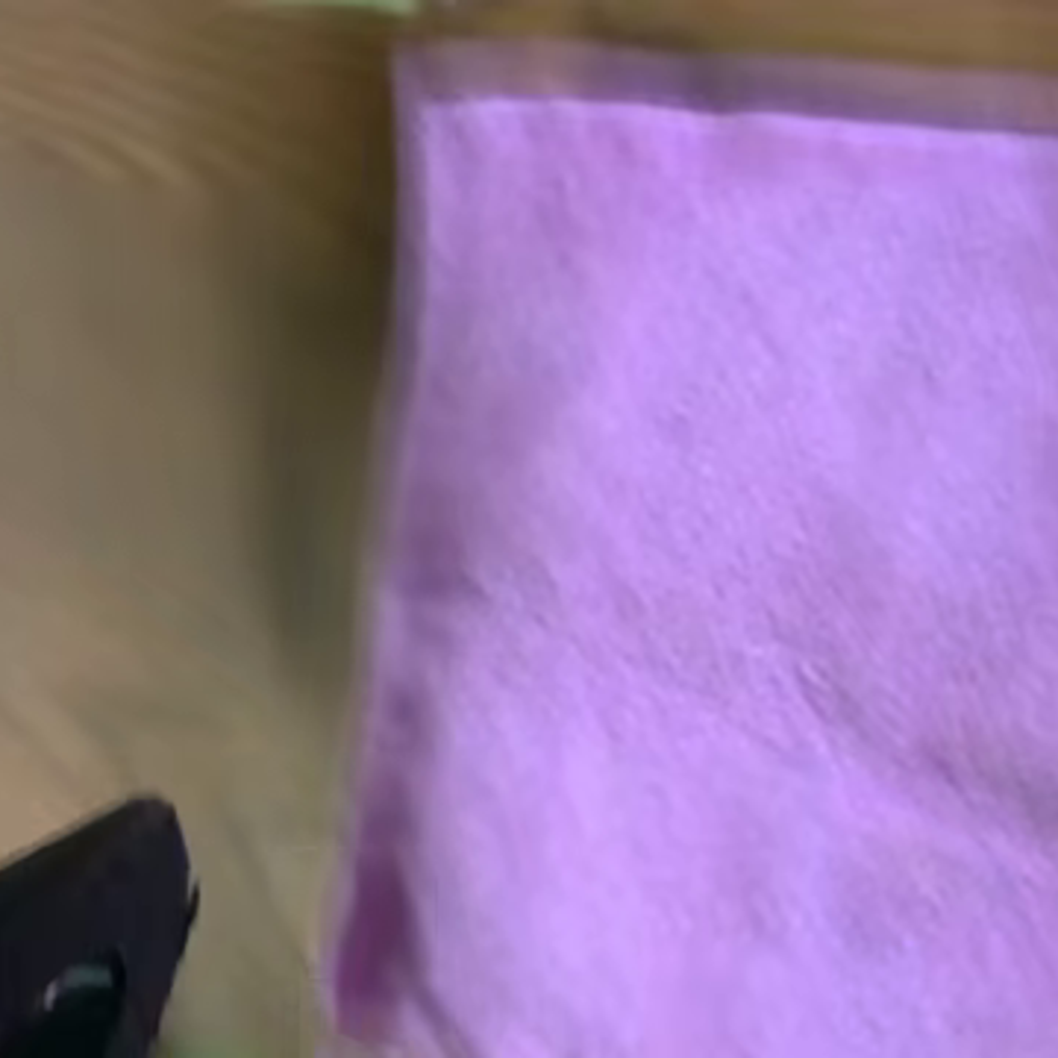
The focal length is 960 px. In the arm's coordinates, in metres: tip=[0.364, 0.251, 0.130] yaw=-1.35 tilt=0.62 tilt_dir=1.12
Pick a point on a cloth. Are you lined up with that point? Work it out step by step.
Cloth: at (985, 468)
Going straight down, the gripper lands at: (938, 652)
Gap right in the picture ≈ 0.009 m
Gap up in the picture ≈ 0.042 m
Picture right, in the arm's axes = (cos(yaw), sin(yaw)) = (cos(-1.35), sin(-1.35)) = (0.219, -0.976)
Picture up, in the arm's axes = (-sin(yaw), cos(yaw)) = (0.976, 0.219)
Move = gap right × picture right + gap up × picture up = 0.009 × (0.219, -0.976) + 0.042 × (0.976, 0.219) = (0.043, 0.000) m
New position = tip + move = (0.364, 0.251) + (0.043, 0.000) = (0.407, 0.251) m
Distance to move = √(0.043² + 0.000²) = 0.043 m
Lined up (within 0.02 m)? 0.043 ≥ 0.02, so no
